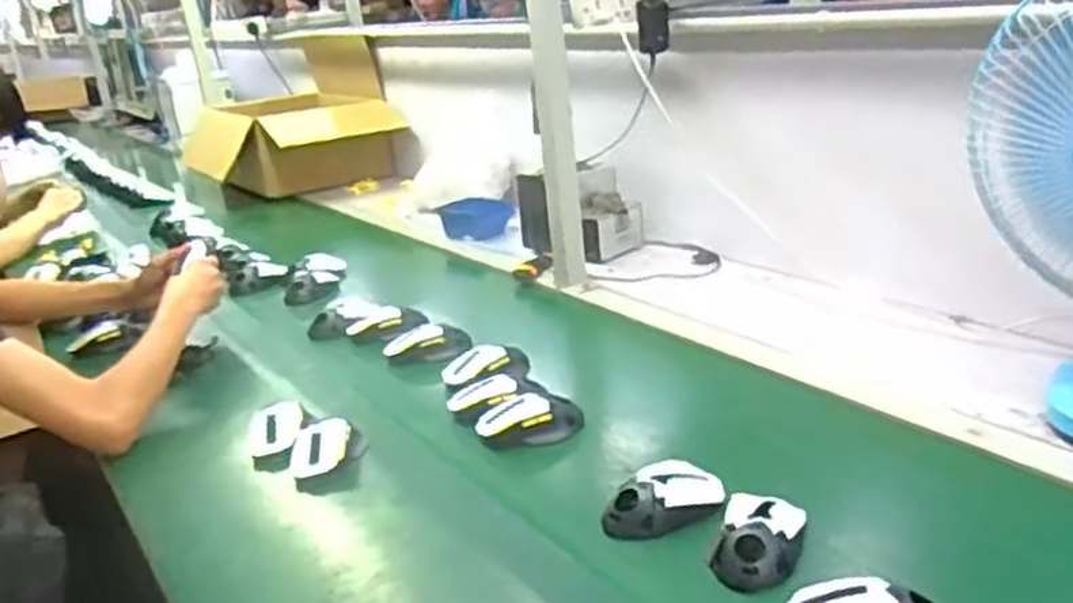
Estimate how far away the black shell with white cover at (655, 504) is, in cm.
88.7
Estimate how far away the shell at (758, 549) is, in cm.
81.2
